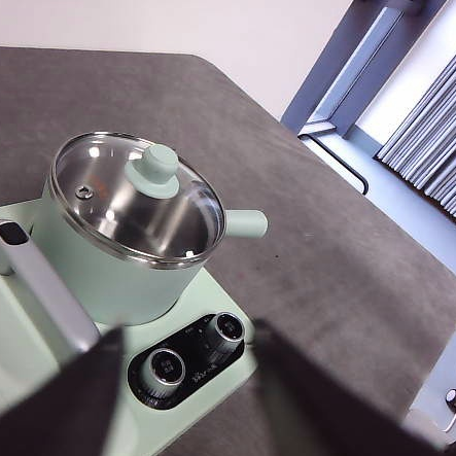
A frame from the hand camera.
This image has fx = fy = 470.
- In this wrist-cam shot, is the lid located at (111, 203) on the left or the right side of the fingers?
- left
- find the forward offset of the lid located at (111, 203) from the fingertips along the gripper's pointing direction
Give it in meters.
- 0.247 m
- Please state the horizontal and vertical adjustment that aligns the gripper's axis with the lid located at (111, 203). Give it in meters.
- left: 0.063 m, then down: 0.044 m
